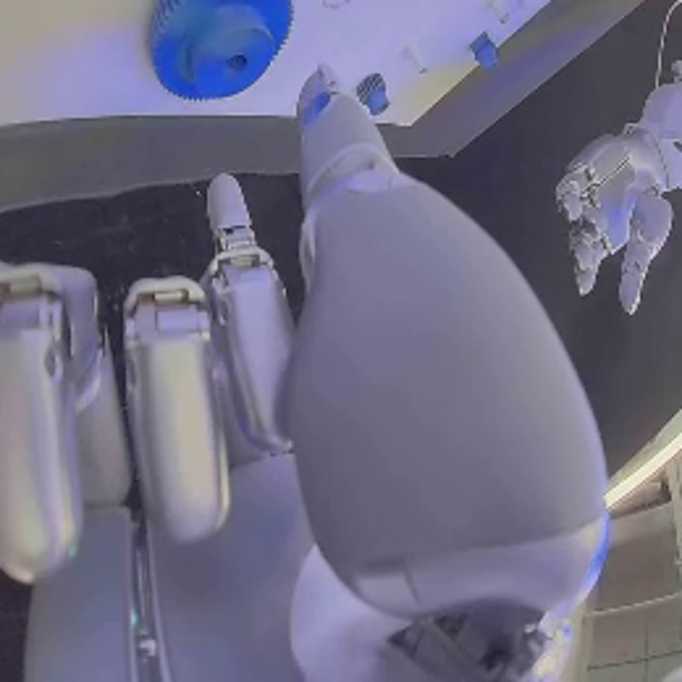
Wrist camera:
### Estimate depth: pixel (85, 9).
Maybe 7 cm.

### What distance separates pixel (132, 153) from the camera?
Close to 16 cm.

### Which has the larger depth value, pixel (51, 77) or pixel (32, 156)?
It's pixel (32, 156).

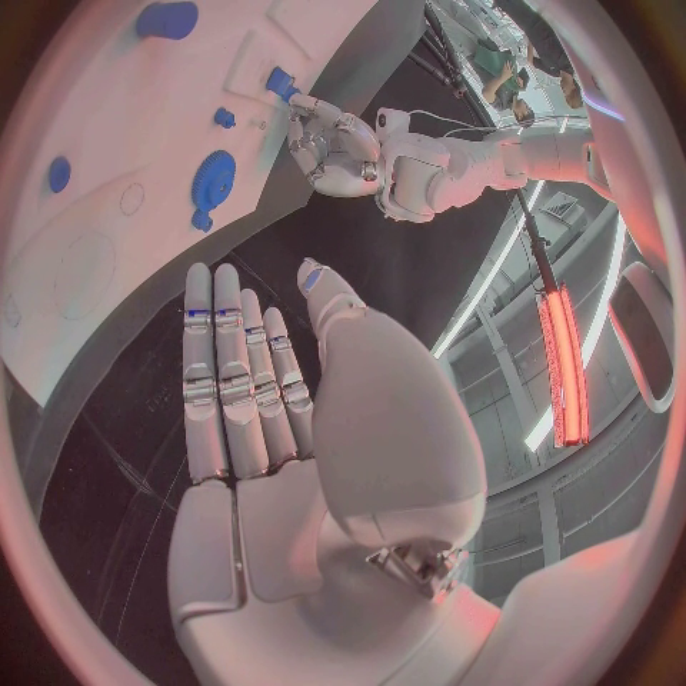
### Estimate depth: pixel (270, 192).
Maybe 34 cm.

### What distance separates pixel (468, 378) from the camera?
Close to 252 cm.

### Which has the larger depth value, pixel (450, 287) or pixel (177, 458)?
It's pixel (450, 287).

